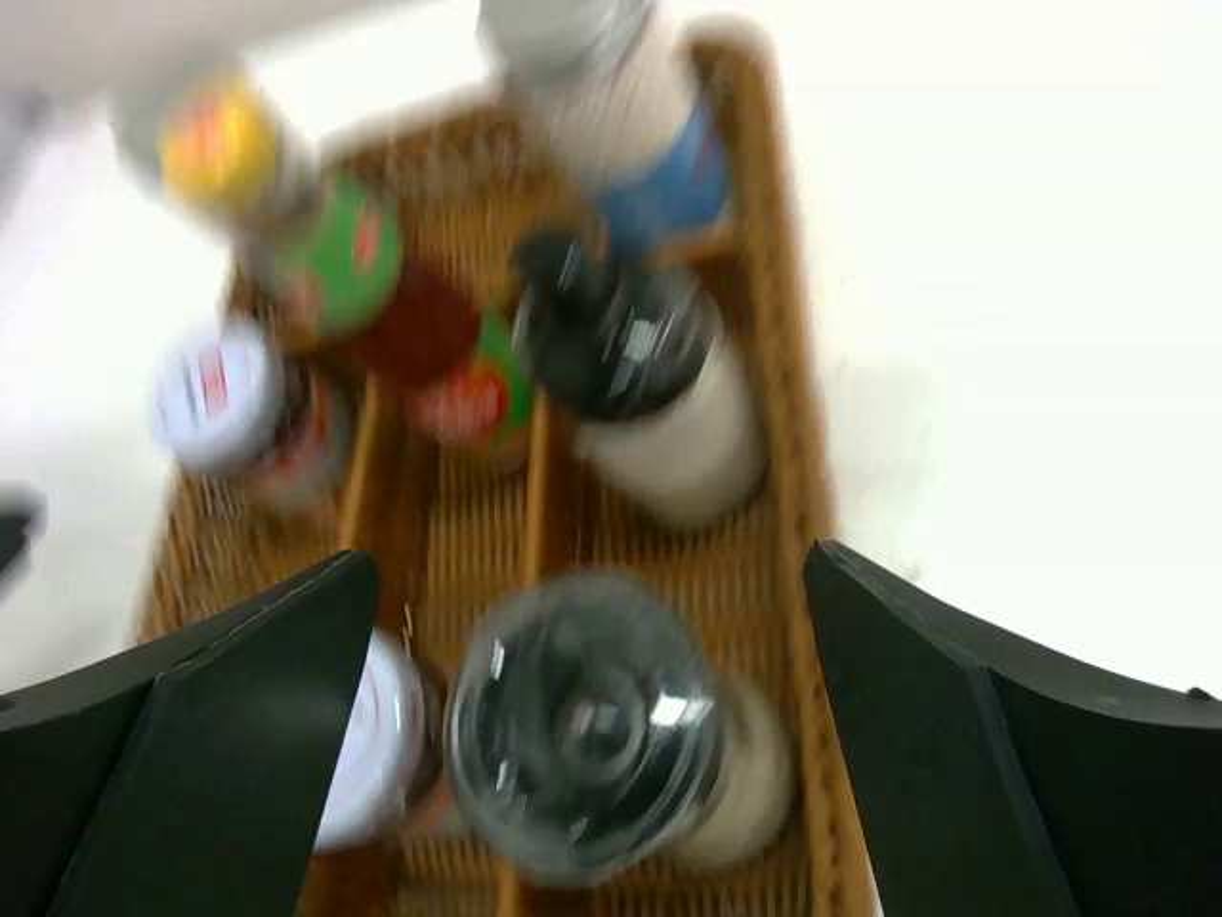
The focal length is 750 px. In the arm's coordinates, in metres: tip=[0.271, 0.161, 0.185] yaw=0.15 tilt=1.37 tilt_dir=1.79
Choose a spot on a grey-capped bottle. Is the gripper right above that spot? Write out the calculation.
Grey-capped bottle: pixel (592, 726)
Spot straight below the gripper: (630, 596)
Error right in the image ≈ -0.009 m
Error up in the image ≈ -0.028 m
Image right, in the arm's axes = (cos(yaw), sin(yaw)) = (cos(0.15), sin(0.15)) = (0.989, 0.149)
Image up, in the arm's axes = (-sin(yaw), cos(yaw)) = (-0.149, 0.989)
Move = error right × image right + error up × image up = -0.009 × (0.989, 0.149) + (-0.028) × (-0.149, 0.989) = (-0.005, -0.029) m
Target = tip + move = (0.271, 0.161) + (-0.005, -0.029) = (0.266, 0.132) m
Length of the move = √((-0.005)² + (-0.029)²) = 0.029 m
Lined up (within 0.02 m)? 0.029 ≥ 0.02, so no
